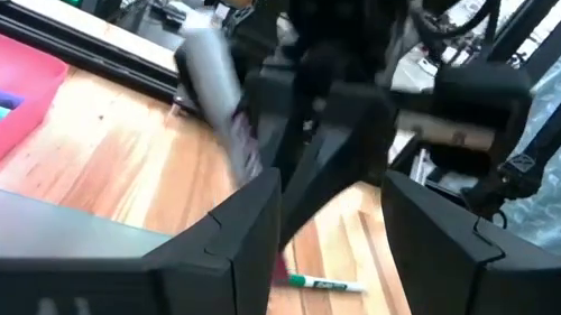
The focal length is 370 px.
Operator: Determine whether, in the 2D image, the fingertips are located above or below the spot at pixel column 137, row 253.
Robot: The fingertips appear above the spot at pixel column 137, row 253 in the 2D image.
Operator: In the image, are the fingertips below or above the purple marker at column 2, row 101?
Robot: The fingertips appear below the purple marker at column 2, row 101 in the image.
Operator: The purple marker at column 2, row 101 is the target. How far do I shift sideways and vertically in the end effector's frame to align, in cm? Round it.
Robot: The gripper should go 33cm left and 5cm down.
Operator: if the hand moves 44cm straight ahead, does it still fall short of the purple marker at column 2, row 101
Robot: No.
